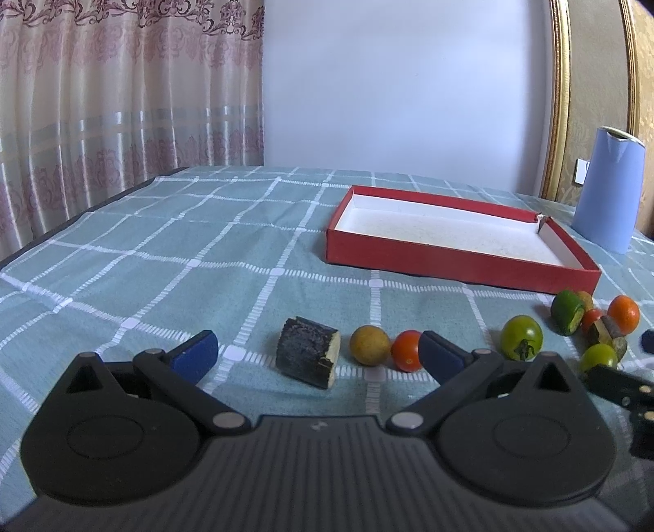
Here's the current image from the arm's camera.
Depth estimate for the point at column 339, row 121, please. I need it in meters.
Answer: The depth is 1.149 m.
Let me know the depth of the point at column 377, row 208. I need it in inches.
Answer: I'd estimate 17.0 in.
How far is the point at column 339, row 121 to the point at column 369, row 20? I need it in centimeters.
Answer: Somewhere around 45.6 cm.
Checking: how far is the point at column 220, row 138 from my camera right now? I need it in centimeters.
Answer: Around 117.0 cm.
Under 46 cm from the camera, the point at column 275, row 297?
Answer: Yes.
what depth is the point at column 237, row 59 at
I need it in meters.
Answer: Looks like 1.071 m.
